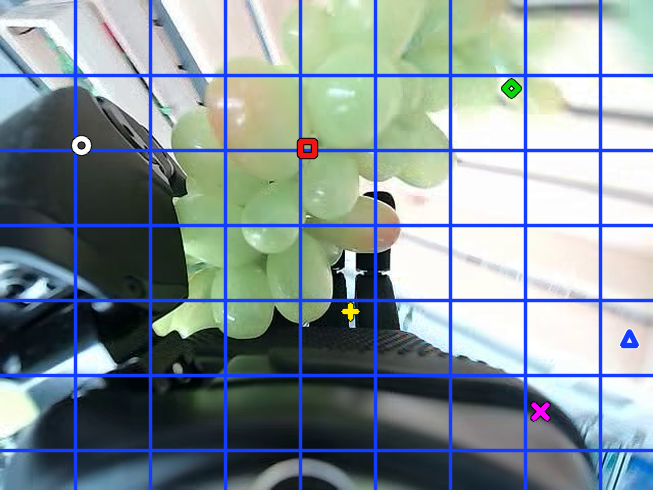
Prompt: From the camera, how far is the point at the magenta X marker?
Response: Around 2.0 inches.

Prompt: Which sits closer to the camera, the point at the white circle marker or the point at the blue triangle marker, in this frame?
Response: The point at the white circle marker.

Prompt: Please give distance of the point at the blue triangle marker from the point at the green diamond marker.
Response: Around 8.7 inches.

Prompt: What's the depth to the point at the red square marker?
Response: Around 3.1 inches.

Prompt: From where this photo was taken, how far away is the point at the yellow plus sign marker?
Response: Around 5.2 inches.

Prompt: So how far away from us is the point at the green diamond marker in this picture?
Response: Around 8.6 inches.

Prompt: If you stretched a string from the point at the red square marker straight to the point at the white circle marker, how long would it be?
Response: Around 2.1 inches.

